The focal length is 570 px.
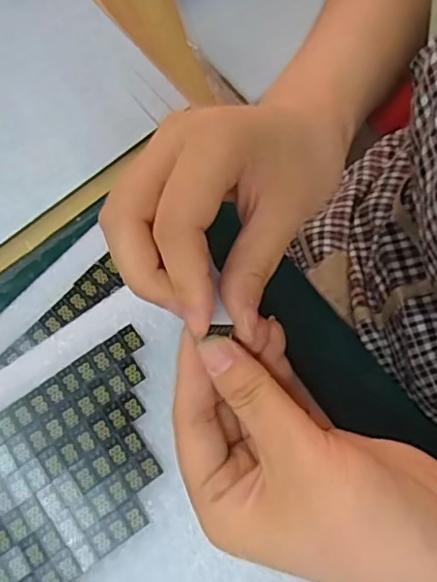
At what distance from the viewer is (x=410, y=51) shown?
0.300m

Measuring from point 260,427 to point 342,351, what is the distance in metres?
0.120

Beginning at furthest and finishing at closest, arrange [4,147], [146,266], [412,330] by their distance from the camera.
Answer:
[412,330]
[4,147]
[146,266]

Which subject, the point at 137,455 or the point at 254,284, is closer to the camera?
the point at 254,284

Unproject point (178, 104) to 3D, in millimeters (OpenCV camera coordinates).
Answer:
(-23, -107, 320)

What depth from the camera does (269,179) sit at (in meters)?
0.217

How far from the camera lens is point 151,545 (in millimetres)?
247

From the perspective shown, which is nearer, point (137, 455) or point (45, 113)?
point (137, 455)

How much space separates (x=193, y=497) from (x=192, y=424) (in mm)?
25

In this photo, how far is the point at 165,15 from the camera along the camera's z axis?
1.317 feet

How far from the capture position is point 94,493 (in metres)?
0.244

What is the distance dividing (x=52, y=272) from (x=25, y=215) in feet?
0.126

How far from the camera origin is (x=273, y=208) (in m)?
0.220

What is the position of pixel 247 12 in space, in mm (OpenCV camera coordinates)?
(48, -480, 968)

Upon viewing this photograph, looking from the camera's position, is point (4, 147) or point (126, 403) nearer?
point (126, 403)

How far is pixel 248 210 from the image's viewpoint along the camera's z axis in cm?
22.3

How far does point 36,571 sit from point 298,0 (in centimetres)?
98.2

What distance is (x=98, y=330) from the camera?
0.861 ft

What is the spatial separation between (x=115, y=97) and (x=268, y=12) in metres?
0.761

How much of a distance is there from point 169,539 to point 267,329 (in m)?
0.101

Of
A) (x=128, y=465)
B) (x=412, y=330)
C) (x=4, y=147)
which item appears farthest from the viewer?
(x=412, y=330)

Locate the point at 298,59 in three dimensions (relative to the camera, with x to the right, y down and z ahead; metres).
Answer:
(0.040, -0.119, 0.292)

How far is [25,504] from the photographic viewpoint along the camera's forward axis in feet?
0.782
